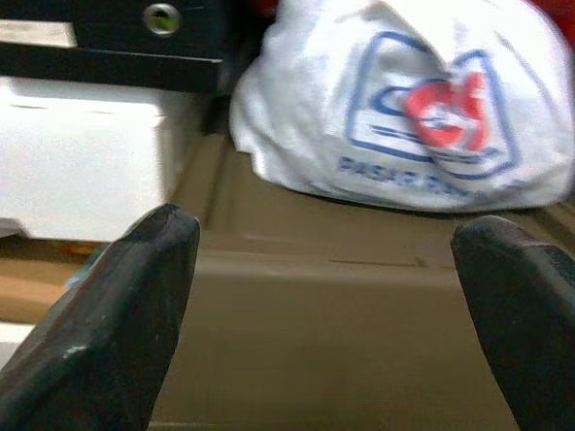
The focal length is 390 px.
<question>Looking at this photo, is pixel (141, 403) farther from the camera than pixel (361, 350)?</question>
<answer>No</answer>
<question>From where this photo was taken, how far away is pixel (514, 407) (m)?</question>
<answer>0.08</answer>
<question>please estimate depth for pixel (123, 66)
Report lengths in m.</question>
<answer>0.36</answer>
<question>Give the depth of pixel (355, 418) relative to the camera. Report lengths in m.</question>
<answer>0.30</answer>
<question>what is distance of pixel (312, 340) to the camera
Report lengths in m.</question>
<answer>0.27</answer>
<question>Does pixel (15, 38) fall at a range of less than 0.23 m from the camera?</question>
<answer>No</answer>
